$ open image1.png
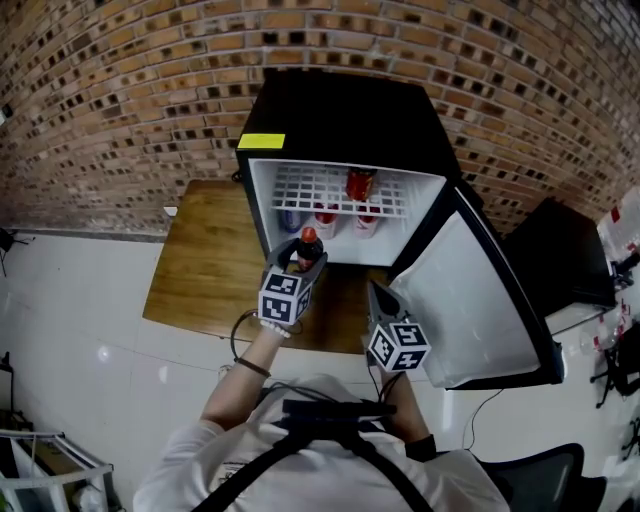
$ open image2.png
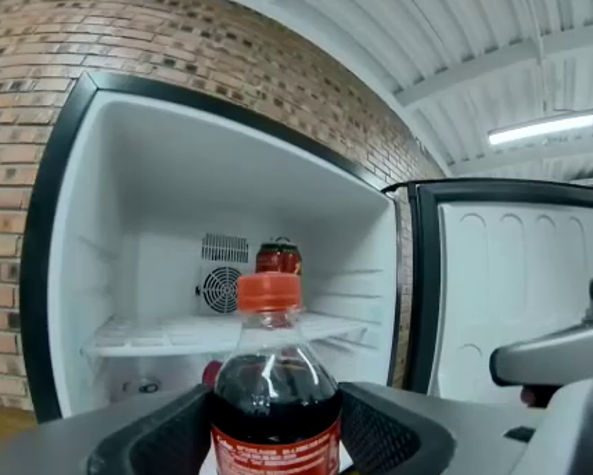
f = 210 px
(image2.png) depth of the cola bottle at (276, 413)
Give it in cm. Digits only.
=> 6.6
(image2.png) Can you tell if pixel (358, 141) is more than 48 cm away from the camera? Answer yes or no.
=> yes
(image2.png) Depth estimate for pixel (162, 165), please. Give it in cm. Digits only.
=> 20.6
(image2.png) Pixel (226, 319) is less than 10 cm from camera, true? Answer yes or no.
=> no
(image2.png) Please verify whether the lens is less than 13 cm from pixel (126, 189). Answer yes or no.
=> no
